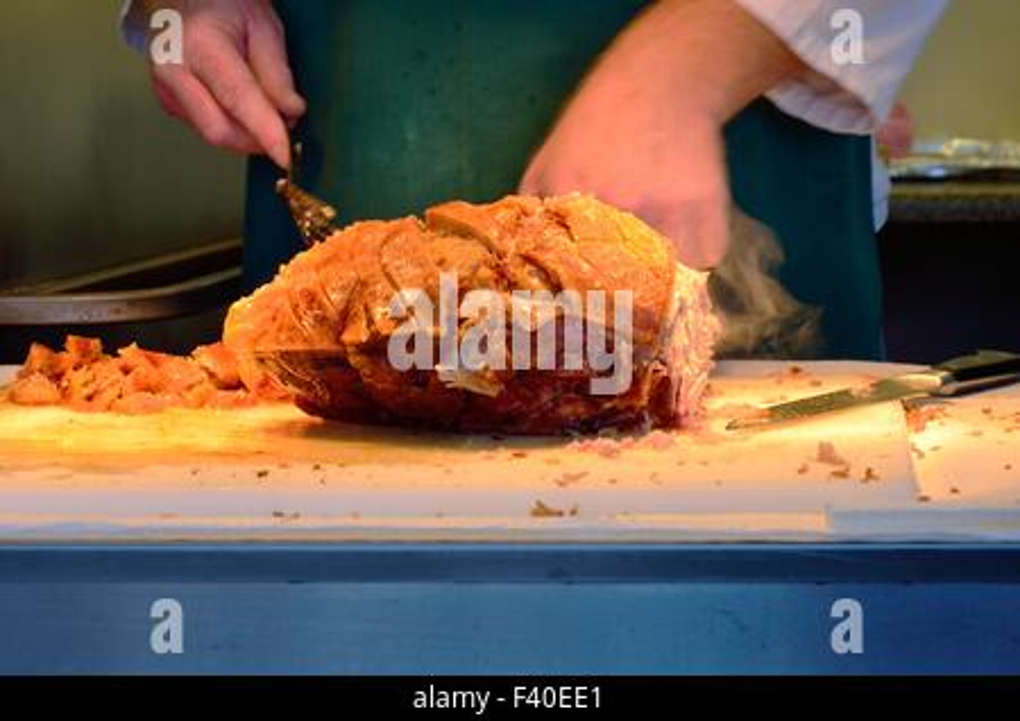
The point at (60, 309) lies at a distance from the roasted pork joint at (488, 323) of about 0.84 m.
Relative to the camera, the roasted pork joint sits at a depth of 1.68 m.
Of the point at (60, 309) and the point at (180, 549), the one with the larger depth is the point at (60, 309).
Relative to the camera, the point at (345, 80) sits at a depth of 2.19 m.
